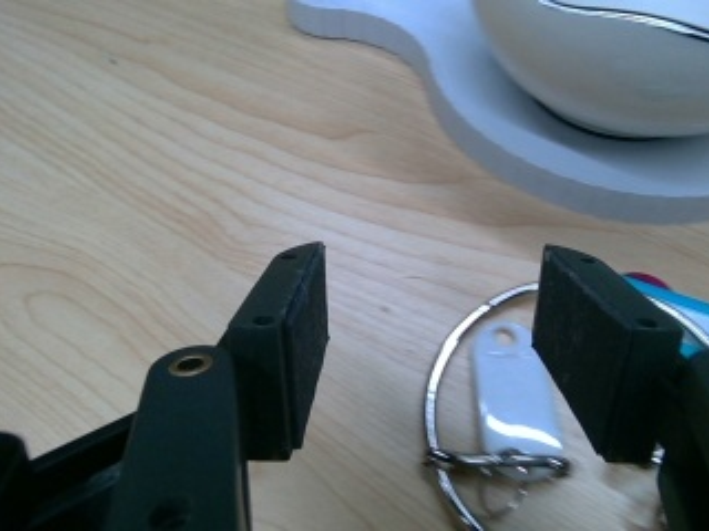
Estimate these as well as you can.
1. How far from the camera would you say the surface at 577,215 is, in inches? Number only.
6.9
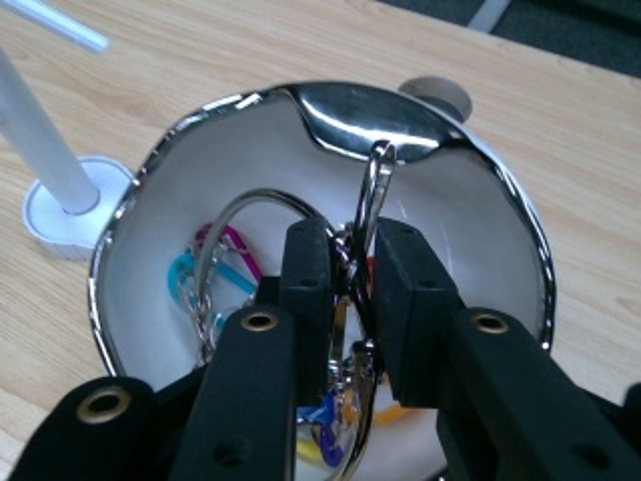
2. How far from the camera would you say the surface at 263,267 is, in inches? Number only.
7.0
